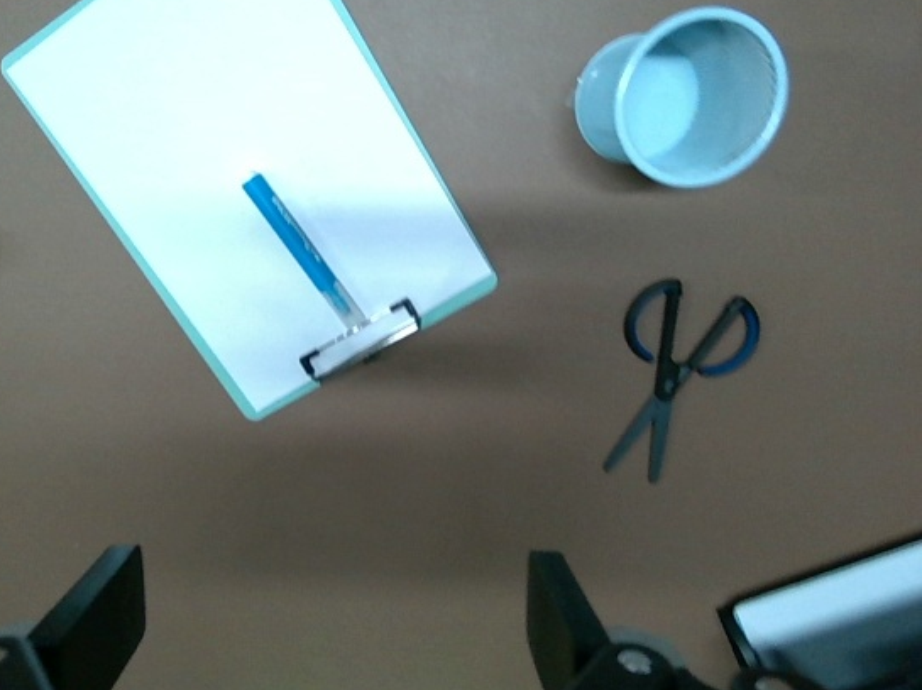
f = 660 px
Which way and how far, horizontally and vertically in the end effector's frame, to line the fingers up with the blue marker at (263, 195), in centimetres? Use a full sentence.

Aligning the claw with the blue marker at (263, 195) in gripper coordinates takes 7.0 cm left and 11.8 cm up.

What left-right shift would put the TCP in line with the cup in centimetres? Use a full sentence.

In the left-right direction, the cup is displaced from the claw by 20.8 cm right.

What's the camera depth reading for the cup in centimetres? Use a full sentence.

The cup has a depth from the camera of 42.6 cm.

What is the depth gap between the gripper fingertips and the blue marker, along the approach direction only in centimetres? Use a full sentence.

For the fingertips to be even with the blue marker, the arm must advance 30.1 cm.

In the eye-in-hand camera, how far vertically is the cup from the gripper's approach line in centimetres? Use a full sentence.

Viewed through the wrist-mounted camera, the cup is displaced vertically from the gripper's boresight by 17.9 cm up.

